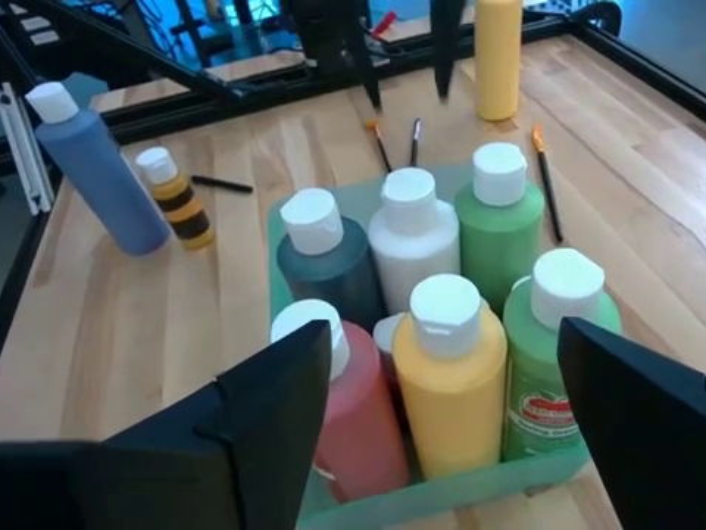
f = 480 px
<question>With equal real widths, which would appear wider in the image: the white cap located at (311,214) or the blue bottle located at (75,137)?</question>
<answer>the white cap</answer>
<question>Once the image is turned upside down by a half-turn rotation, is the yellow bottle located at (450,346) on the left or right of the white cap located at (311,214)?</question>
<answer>left</answer>
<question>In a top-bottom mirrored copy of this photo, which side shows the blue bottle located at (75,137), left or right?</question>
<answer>left</answer>
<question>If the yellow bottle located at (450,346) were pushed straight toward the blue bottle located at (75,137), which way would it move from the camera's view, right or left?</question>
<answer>left</answer>
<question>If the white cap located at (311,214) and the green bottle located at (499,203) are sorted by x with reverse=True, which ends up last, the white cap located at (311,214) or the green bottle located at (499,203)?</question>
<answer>the white cap</answer>
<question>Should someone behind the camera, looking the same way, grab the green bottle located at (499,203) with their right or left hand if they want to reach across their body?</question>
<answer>left</answer>
